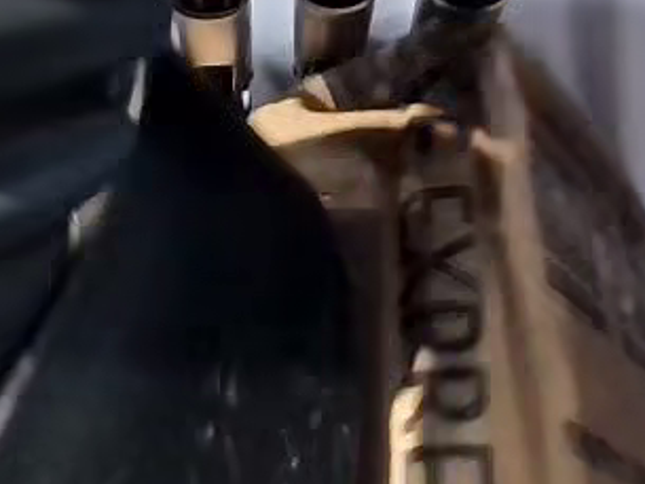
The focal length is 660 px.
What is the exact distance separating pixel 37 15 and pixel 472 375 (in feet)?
0.212

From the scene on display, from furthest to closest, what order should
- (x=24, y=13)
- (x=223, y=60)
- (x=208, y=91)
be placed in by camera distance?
1. (x=223, y=60)
2. (x=208, y=91)
3. (x=24, y=13)

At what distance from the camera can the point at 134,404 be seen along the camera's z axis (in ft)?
0.226

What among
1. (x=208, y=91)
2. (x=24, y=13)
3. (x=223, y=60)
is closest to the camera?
(x=24, y=13)

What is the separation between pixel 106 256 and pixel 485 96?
0.071 m

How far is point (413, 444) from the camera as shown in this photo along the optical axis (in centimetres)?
8.4

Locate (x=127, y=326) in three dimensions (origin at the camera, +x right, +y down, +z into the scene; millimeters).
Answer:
(-21, 9, 72)

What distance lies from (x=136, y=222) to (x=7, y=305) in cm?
1.9

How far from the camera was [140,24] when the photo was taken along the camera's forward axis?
0.063 metres

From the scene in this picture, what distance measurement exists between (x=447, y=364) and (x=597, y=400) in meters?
0.023

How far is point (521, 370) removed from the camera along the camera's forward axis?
0.290 feet

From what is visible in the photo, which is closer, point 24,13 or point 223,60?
point 24,13

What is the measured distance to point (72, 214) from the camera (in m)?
0.067

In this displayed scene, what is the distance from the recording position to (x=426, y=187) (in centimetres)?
10.2

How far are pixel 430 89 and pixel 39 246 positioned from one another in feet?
0.260

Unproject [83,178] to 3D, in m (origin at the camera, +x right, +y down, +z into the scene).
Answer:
(-0.023, -0.006, 0.063)

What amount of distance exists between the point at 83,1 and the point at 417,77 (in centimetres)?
7.7

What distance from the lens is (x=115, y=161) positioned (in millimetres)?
67

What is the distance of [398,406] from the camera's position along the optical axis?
0.287ft

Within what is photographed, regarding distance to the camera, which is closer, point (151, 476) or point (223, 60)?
point (151, 476)

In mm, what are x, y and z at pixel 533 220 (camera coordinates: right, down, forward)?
(31, -3, 101)

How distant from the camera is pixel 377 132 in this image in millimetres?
108
